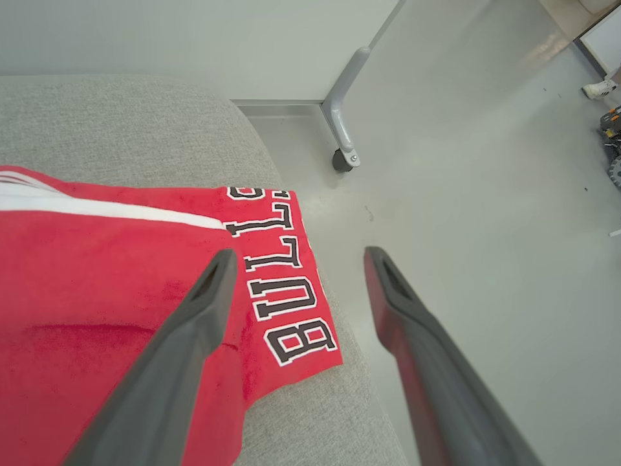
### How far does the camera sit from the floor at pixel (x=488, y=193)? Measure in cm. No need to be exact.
Looks like 124 cm.

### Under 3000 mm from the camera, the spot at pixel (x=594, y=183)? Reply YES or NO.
YES

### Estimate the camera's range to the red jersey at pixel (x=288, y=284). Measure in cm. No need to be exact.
Close to 25 cm.

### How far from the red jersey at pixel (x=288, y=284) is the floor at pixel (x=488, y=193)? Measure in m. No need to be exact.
Looks like 1.22 m.

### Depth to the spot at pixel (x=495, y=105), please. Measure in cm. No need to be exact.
156 cm, roughly.

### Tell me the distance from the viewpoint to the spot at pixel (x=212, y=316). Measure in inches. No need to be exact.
Its depth is about 3 in.

